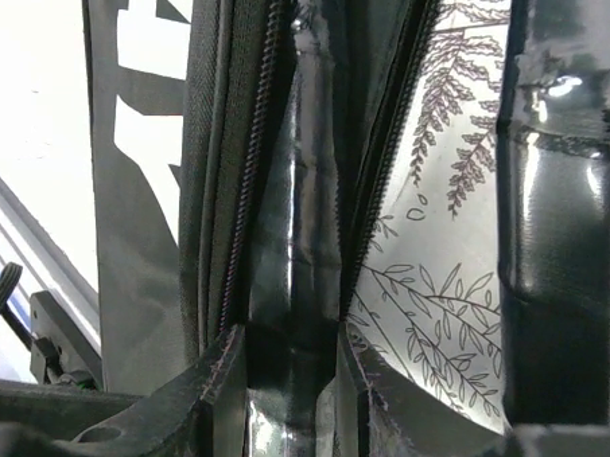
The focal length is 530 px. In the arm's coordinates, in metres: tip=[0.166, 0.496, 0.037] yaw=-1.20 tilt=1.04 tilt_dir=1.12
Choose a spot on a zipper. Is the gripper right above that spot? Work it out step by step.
Zipper: at (377, 161)
Going straight down, the gripper lands at: (332, 328)
Error right in the image: about 0.019 m
Error up in the image: about 0.049 m
Image right, in the arm's axes = (cos(yaw), sin(yaw)) = (cos(-1.20), sin(-1.20)) = (0.362, -0.932)
Image up, in the arm's axes = (-sin(yaw), cos(yaw)) = (0.932, 0.362)
Move = error right * image right + error up * image up = 0.019 * (0.362, -0.932) + 0.049 * (0.932, 0.362) = (0.053, 0.000) m
Target = tip + move = (0.166, 0.496) + (0.053, 0.000) = (0.219, 0.496) m
Length of the move = sqrt(0.053^2 + 0.000^2) = 0.053 m
Lined up (within 0.02 m)? 0.053 >= 0.02, so no
